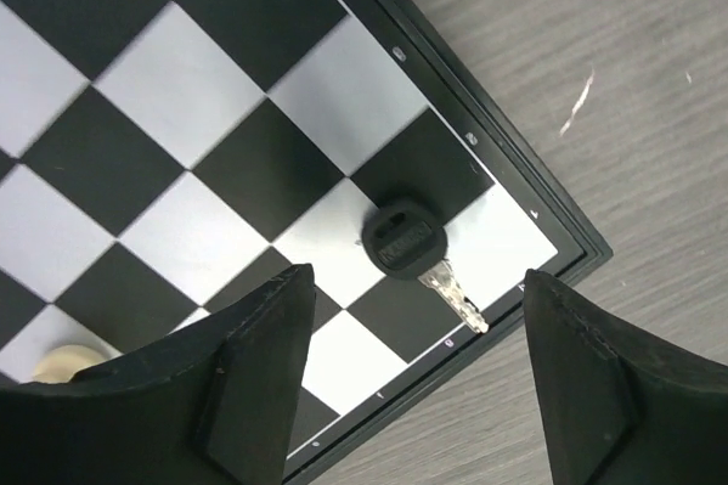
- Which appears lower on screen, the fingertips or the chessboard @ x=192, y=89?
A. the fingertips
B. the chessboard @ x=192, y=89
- A.
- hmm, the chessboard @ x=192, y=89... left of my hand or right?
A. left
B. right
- A.
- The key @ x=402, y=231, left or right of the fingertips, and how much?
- 0.005 m left.
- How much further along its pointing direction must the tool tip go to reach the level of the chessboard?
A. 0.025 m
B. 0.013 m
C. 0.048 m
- C.
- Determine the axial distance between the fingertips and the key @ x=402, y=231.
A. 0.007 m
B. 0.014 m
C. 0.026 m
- C.
